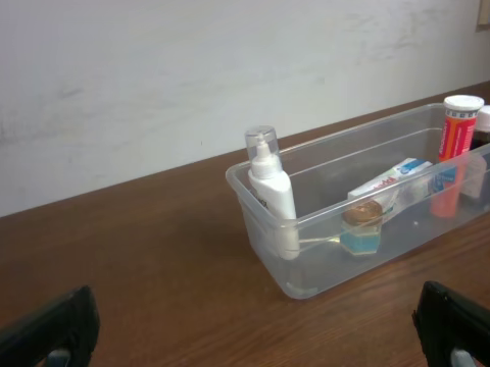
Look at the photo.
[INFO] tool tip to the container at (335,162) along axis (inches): 12.3
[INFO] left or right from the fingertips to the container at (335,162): right
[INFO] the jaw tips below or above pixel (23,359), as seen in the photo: above
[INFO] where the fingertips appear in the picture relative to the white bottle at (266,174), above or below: below
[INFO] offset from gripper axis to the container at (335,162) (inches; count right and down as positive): 3.7, 3.4
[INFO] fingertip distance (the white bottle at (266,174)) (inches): 9.0
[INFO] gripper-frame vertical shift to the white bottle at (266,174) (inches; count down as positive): 2.4
